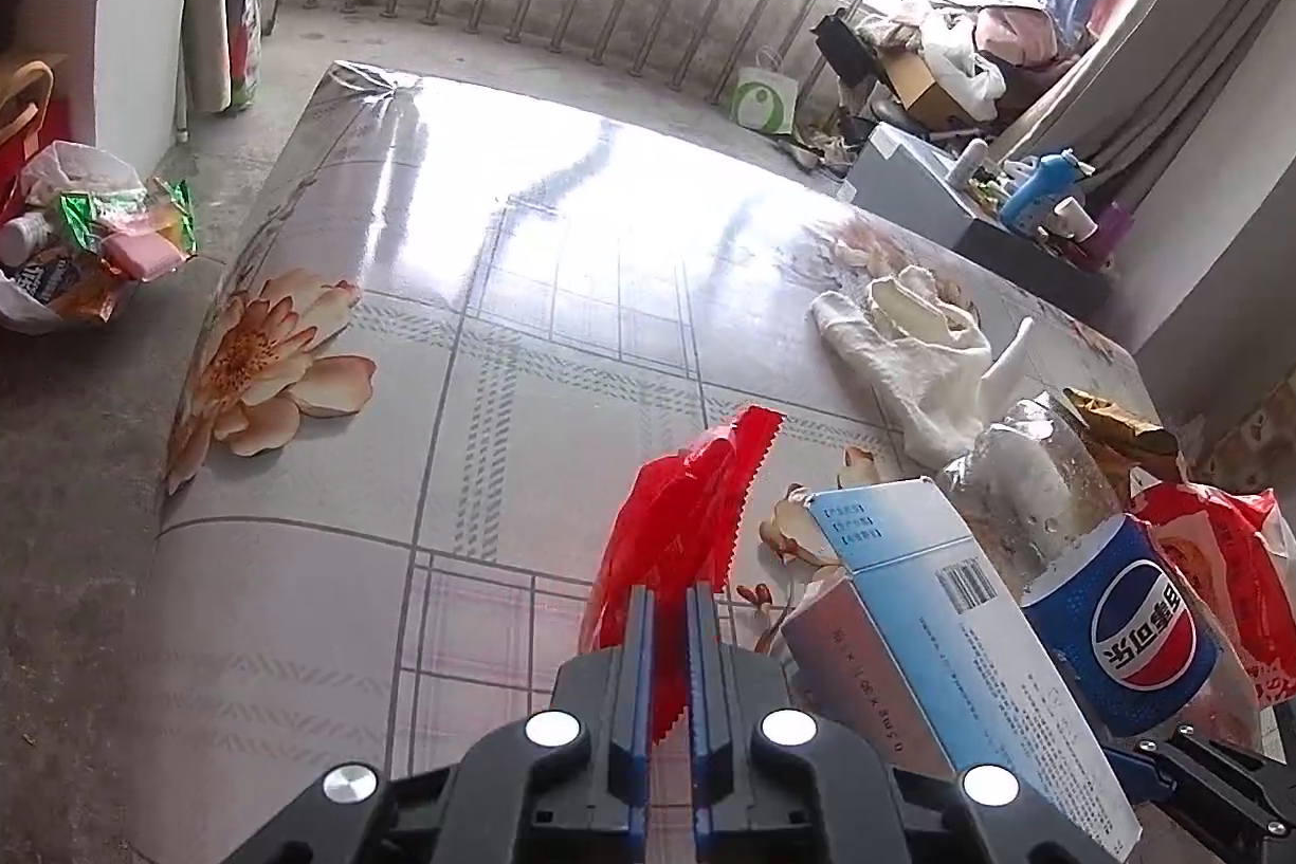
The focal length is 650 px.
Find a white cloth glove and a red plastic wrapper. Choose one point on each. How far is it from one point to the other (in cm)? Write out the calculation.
White cloth glove: pixel (924, 352), depth ≈ 31.9 cm
Red plastic wrapper: pixel (677, 524), depth ≈ 13.0 cm
Gap across the image ≈ 14.4 cm
Depth gap = 31.9 - 13.0 = 18.9 cm
Straight-line distance = sqrt(gap across the image^2 + depth gap^2) = sqrt(14.4^2 + 18.9^2) = 23.8 cm
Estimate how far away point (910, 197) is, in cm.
111.7
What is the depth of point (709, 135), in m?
1.883
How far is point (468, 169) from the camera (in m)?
0.307
